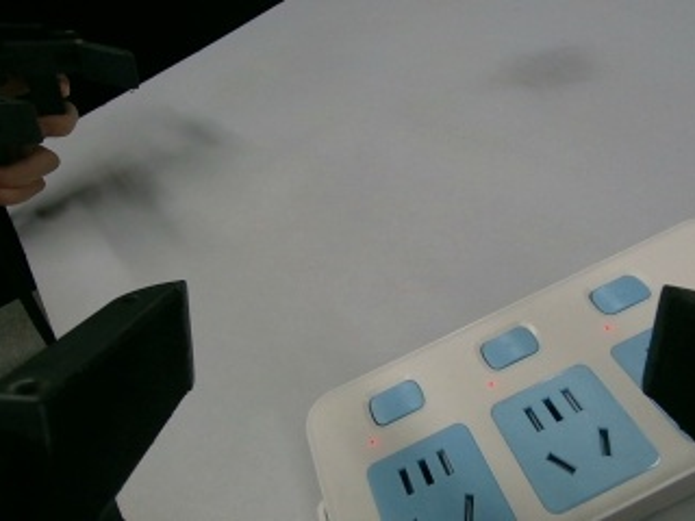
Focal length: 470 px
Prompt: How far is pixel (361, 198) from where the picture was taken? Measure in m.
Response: The camera is 0.281 m from pixel (361, 198).

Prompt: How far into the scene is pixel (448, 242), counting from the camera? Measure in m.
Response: That's 0.234 m.

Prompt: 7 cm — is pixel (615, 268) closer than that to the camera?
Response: Nope.

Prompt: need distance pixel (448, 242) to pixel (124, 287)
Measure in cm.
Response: approx 20.4 cm

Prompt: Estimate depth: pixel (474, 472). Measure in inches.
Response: 5.3 in.

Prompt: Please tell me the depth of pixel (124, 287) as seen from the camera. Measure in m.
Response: Depth: 0.302 m.

